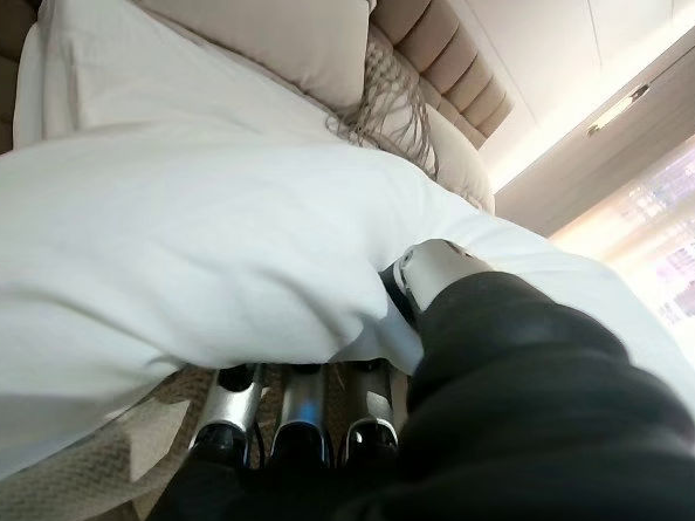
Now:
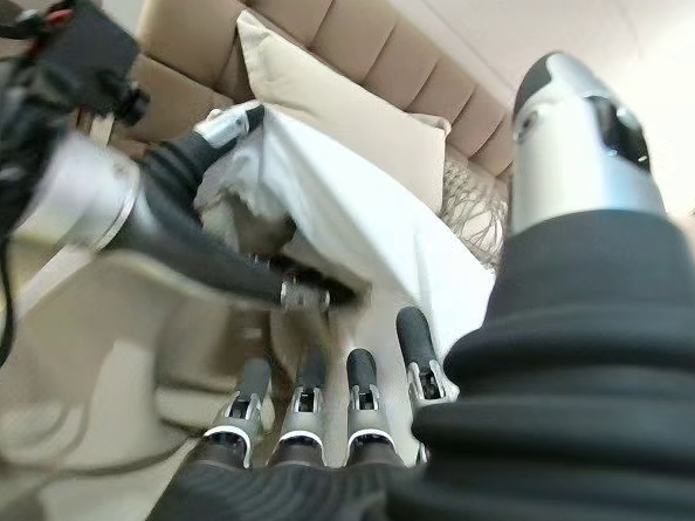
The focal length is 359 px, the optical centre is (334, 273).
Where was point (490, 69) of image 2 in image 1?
out of view
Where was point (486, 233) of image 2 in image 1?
[406, 131]
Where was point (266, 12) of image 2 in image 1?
out of view
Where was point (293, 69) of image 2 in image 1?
out of view
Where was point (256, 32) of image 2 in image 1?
out of view
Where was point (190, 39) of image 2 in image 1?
out of view
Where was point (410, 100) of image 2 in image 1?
out of view
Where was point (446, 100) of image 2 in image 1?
out of view
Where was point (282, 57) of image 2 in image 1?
out of view
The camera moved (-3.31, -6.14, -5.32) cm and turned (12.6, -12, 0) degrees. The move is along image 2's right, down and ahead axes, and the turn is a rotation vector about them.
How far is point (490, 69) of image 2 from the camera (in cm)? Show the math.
Same point in image 1: out of view, so can't triangulate
Depth by eye: about 134.9 cm
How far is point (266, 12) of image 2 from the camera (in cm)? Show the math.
Same point in image 1: out of view, so can't triangulate
Depth by eye: about 90.2 cm
